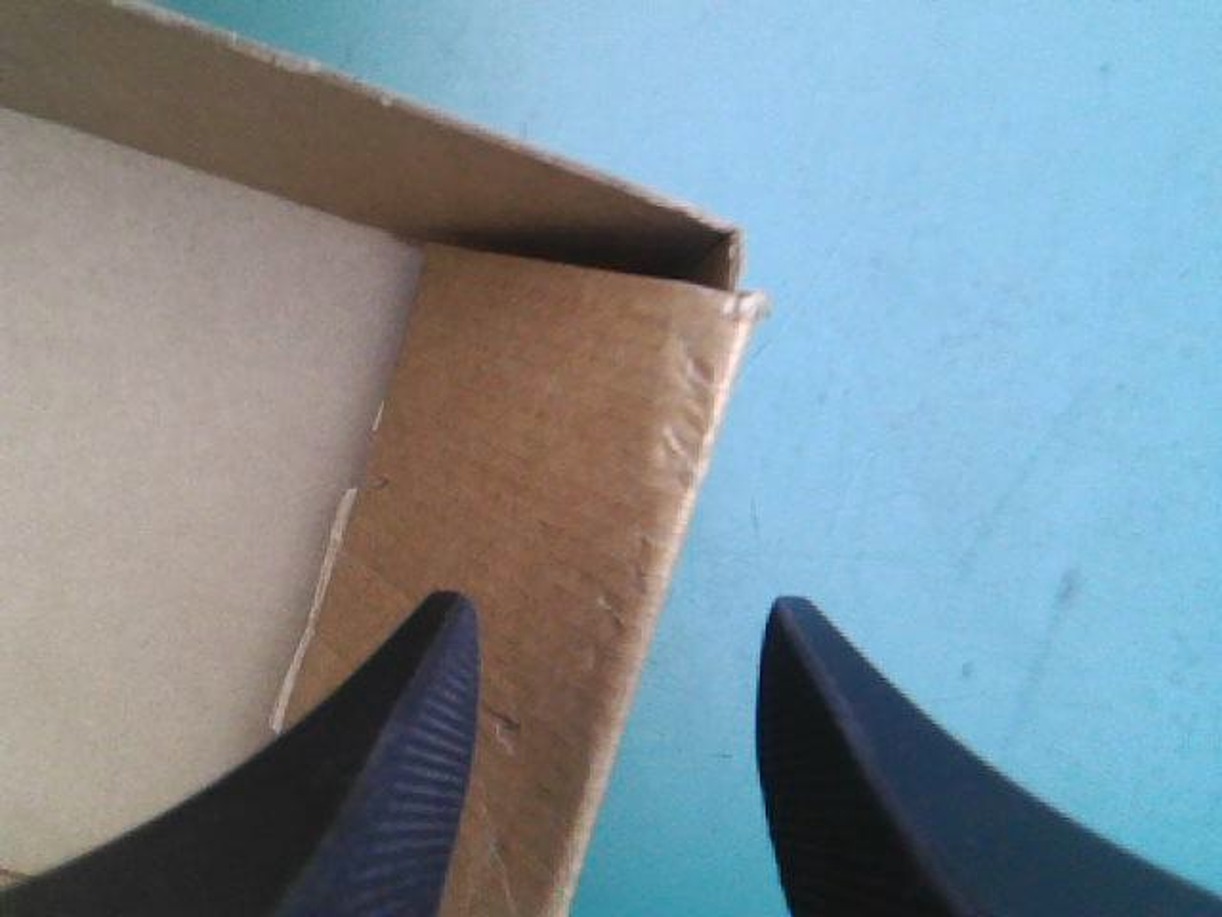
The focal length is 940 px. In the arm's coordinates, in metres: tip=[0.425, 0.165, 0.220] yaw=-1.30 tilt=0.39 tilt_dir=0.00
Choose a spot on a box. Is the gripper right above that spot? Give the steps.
Box: pixel (350, 354)
Where the gripper would land: (598, 618)
Error right in the picture ≈ -0.054 m
Error up in the picture ≈ 0.047 m
Picture right, in the arm's axes = (cos(yaw), sin(yaw)) = (cos(-1.30), sin(-1.30)) = (0.267, -0.964)
Picture up, in the arm's axes = (-sin(yaw), cos(yaw)) = (0.964, 0.267)
Move = error right × picture right + error up × picture up = -0.054 × (0.267, -0.964) + 0.047 × (0.964, 0.267) = (0.031, 0.065) m
Target = tip + move = (0.425, 0.165) + (0.031, 0.065) = (0.456, 0.230) m
Distance to move = √(0.031² + 0.065²) = 0.072 m
Lined up (within 0.02 m)? 0.072 ≥ 0.02, so no
